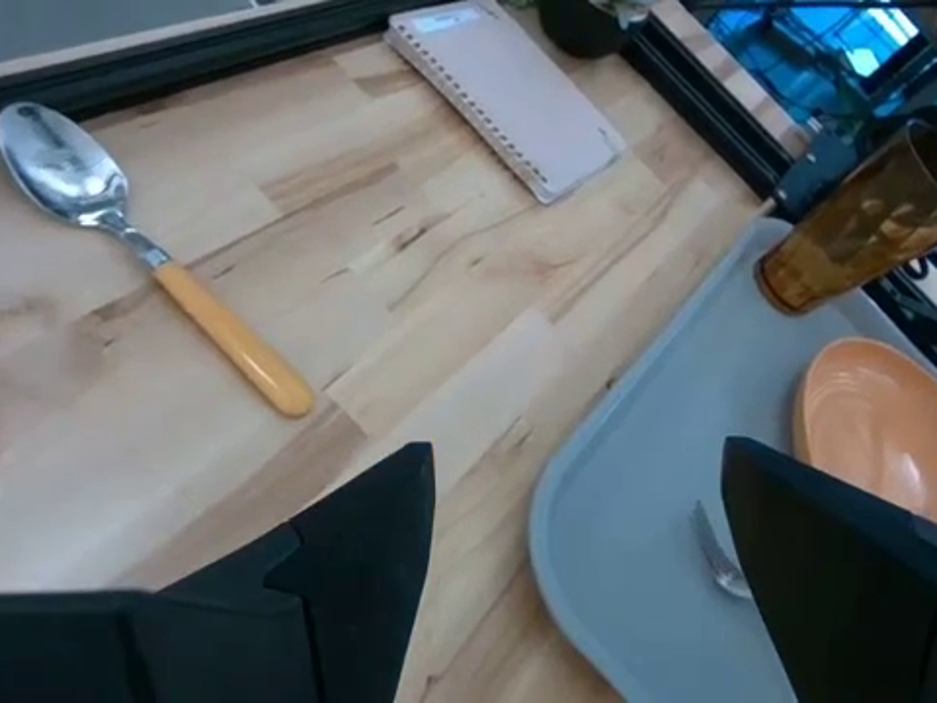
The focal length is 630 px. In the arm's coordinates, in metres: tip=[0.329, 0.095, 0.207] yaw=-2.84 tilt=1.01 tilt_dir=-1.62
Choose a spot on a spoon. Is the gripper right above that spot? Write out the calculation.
Spoon: pixel (65, 168)
Going straight down, the gripper lands at: (302, 643)
Offset right in the image ≈ -0.152 m
Offset up in the image ≈ 0.193 m
Image right, in the arm's axes = (cos(yaw), sin(yaw)) = (cos(-2.84), sin(-2.84)) = (-0.955, -0.297)
Image up, in the arm's axes = (-sin(yaw), cos(yaw)) = (0.297, -0.955)
Move = offset right × image right + offset up × image up = -0.152 × (-0.955, -0.297) + 0.193 × (0.297, -0.955) = (0.202, -0.139) m
Goal = tip + move = (0.329, 0.095) + (0.202, -0.139) = (0.531, -0.044) m
Distance to move = √(0.202² + (-0.139)²) = 0.245 m
Lined up (within 0.02 m)? 0.245 ≥ 0.02, so no
